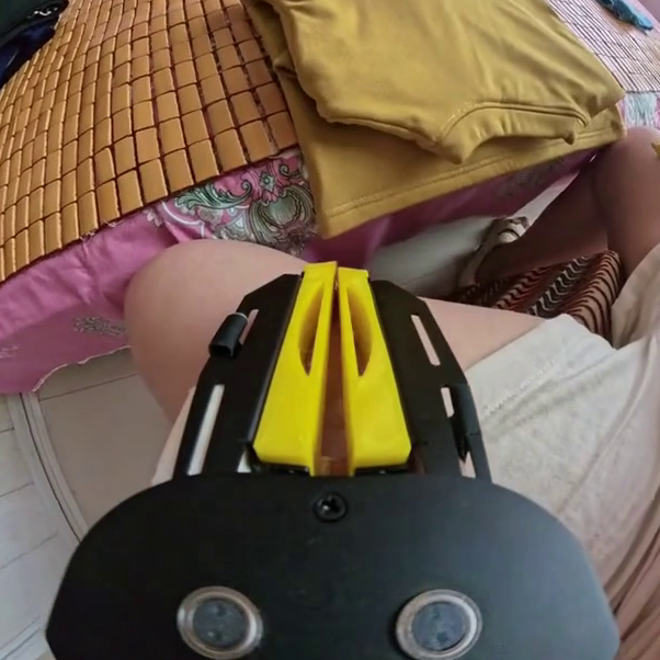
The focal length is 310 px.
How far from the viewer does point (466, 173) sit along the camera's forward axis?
25.7 centimetres

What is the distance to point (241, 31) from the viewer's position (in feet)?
0.730

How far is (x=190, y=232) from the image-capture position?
239 mm

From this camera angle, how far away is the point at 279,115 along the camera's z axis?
22.2 cm

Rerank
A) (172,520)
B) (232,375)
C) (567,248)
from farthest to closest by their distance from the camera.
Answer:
1. (567,248)
2. (232,375)
3. (172,520)

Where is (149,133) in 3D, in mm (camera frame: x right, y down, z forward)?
(-172, -172, 218)

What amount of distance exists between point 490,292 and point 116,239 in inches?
20.34

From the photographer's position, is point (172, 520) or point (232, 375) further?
point (232, 375)

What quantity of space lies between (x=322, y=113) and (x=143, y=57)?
0.793 feet

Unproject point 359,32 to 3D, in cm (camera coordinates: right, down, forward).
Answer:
(2.5, -27.9, 20.1)

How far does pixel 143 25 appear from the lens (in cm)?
21.6

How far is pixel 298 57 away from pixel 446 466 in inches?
11.66

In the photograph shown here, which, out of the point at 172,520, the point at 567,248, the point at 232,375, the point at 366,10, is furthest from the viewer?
the point at 567,248

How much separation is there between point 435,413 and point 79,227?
0.313m

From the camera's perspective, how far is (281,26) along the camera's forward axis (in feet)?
0.707

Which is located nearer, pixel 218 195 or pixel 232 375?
pixel 232 375

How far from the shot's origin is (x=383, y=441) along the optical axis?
6.9cm

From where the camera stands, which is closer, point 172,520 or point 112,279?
point 172,520

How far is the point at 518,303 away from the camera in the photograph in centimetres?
35.7

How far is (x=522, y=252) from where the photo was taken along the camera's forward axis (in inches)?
22.95

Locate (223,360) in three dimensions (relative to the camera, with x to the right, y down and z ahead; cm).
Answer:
(-2.9, 0.9, 8.3)

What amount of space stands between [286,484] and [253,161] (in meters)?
0.241

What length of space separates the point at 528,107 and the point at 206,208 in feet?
1.115
